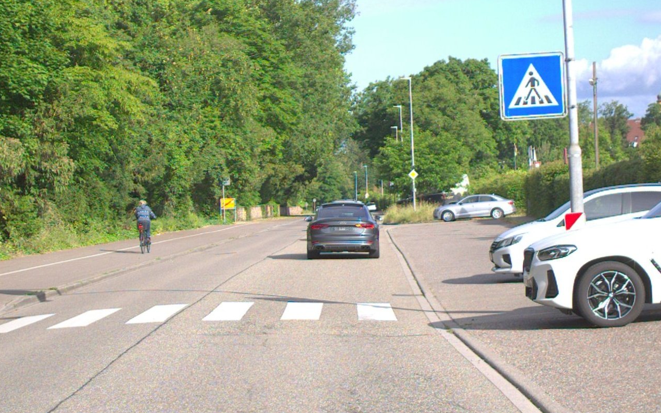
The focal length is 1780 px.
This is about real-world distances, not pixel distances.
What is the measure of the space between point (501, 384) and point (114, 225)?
54343 mm

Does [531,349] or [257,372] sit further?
[531,349]

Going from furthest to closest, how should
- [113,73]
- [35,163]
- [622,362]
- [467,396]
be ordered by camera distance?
[113,73], [35,163], [622,362], [467,396]

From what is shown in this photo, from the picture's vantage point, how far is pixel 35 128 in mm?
54430

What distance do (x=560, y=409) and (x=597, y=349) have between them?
195 inches

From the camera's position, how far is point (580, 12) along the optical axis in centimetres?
6103

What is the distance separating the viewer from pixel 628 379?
48.8 ft

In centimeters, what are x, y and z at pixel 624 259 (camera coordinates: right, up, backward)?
(324, -58, -1982)

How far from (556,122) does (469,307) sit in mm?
5161

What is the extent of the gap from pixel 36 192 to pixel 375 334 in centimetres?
4023

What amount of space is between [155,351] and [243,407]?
5730mm

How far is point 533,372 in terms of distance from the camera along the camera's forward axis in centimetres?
1596

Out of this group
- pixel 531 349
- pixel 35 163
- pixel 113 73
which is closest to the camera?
pixel 531 349

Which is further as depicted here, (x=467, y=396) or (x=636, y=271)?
(x=636, y=271)

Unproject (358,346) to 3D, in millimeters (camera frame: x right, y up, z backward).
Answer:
(315, -1550, -19957)

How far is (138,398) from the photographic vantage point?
14.3 meters

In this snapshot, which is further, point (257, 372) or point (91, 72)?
point (91, 72)

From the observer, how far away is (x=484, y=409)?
1337 cm

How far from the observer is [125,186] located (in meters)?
77.0

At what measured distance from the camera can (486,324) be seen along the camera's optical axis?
22.9 metres

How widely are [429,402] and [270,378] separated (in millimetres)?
2299

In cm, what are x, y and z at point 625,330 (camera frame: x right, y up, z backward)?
(318, -133, -1935)

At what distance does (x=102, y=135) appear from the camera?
68.4 metres
